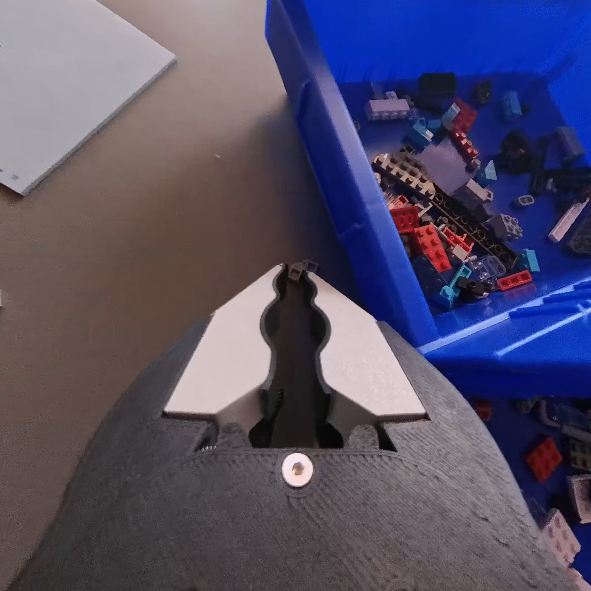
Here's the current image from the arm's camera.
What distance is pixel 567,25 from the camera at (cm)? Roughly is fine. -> 21 cm
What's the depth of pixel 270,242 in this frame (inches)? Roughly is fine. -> 6 in
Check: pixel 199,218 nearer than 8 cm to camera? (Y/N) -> N
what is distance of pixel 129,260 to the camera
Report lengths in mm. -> 138 mm
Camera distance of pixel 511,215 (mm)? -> 200 mm
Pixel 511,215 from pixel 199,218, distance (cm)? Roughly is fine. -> 23 cm
